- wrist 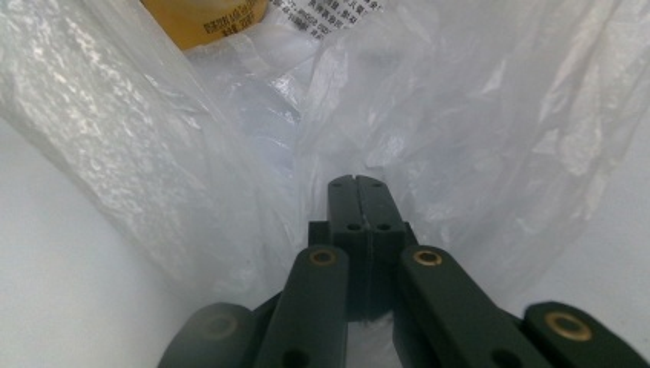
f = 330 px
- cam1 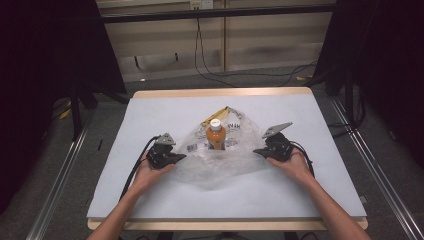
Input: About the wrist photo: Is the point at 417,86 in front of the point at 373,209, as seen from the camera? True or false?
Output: False
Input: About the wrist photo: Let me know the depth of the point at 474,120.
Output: 0.139 metres from the camera.
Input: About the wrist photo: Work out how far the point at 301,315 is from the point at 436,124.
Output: About 0.109 metres apart.
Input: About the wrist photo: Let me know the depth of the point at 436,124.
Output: Maybe 0.139 metres.
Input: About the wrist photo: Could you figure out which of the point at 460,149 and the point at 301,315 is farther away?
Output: I think the point at 460,149.
